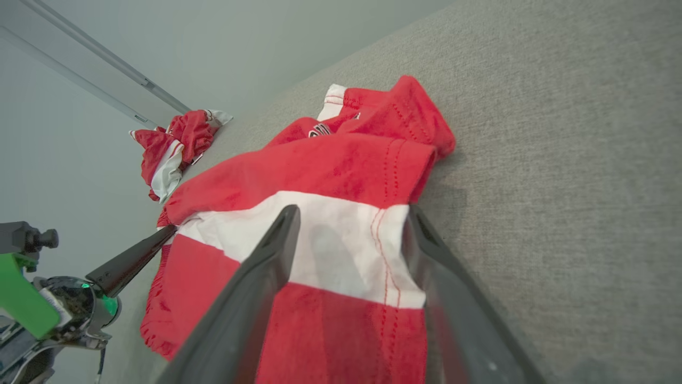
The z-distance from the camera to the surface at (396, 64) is 230 mm.
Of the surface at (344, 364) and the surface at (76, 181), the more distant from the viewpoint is the surface at (76, 181).
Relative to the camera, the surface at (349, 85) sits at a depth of 259 mm.
